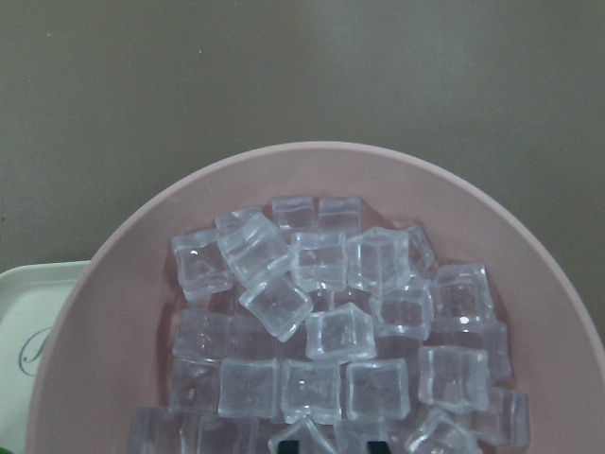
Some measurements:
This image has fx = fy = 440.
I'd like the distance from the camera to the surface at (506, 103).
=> Around 30.4 centimeters.
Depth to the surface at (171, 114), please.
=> Maybe 31.3 centimeters.
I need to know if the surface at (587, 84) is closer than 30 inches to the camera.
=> Yep
